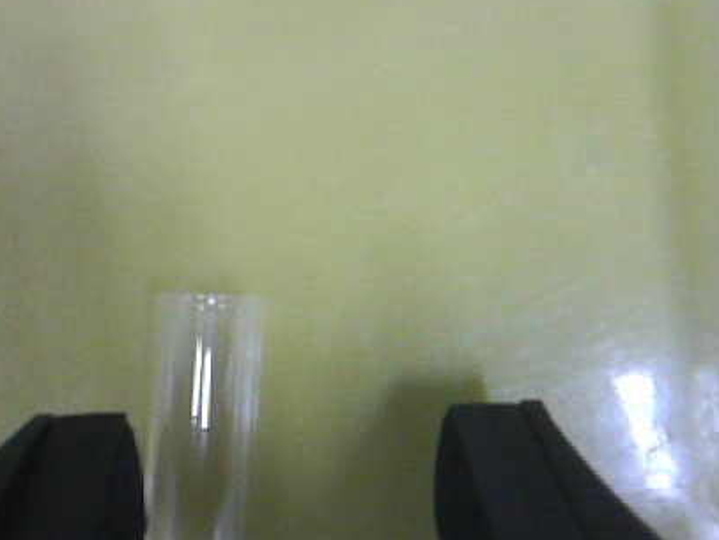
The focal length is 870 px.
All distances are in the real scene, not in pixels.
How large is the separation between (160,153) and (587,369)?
0.258 feet

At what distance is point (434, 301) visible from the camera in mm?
145

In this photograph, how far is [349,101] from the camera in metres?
0.147

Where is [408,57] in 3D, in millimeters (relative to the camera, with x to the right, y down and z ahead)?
(8, -36, 147)

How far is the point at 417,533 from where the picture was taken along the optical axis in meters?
0.143

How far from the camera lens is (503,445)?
102 mm

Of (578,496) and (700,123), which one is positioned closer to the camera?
(578,496)

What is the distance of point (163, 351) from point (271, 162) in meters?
0.037

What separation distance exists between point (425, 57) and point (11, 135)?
0.238ft

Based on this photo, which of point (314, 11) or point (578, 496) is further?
point (314, 11)

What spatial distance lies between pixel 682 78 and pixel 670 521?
0.230ft

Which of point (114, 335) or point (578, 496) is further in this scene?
point (114, 335)

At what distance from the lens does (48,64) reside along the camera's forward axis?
148mm

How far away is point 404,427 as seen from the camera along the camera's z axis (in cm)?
14.4

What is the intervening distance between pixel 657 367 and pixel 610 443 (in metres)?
0.014

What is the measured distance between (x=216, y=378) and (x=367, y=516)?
0.033m

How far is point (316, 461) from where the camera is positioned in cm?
14.4

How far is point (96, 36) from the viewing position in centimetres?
14.8

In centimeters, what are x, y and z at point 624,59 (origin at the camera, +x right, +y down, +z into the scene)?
(4.3, -3.4, 14.6)

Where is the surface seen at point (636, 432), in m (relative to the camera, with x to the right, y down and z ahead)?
(0.044, 0.026, 0.144)

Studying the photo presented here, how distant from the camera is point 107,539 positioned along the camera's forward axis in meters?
0.091
